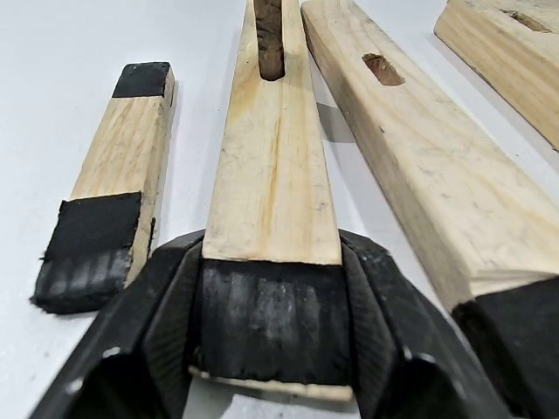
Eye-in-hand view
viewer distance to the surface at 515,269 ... 0.067 metres
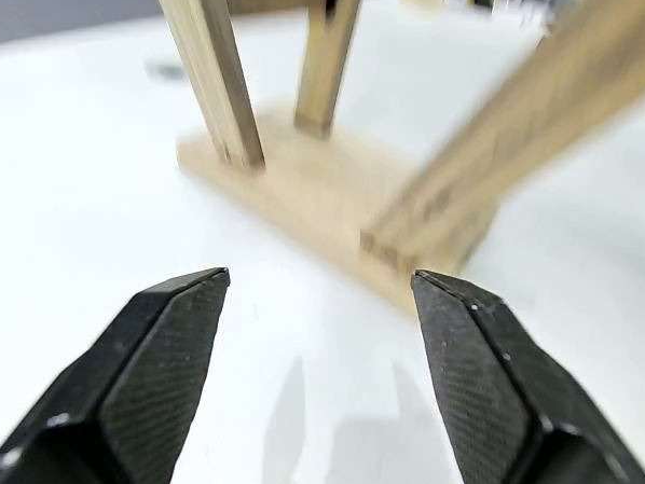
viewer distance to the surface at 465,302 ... 0.068 metres
